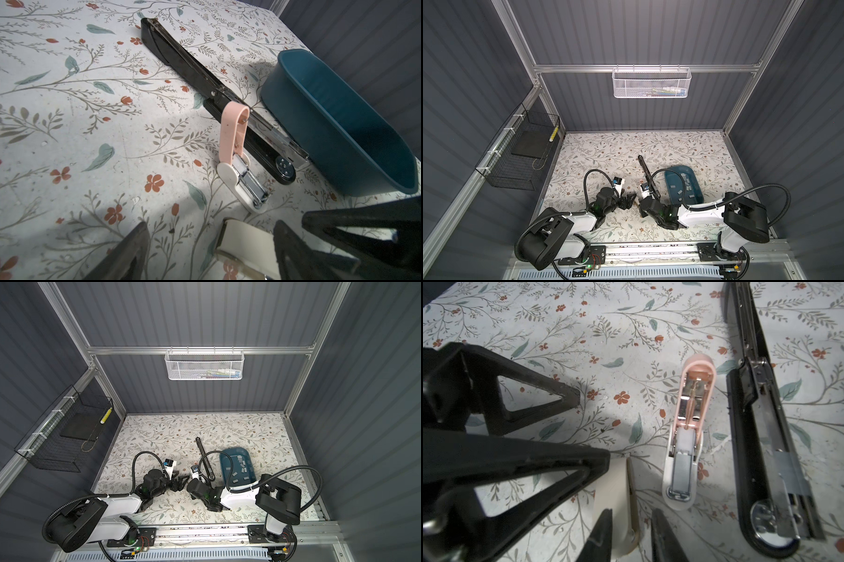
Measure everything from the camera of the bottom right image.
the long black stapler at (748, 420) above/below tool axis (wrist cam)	Up by 2cm.
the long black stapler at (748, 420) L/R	Right.
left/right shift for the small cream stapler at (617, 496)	Left by 1cm.
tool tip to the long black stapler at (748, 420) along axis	7cm.
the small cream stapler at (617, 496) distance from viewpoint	12cm.
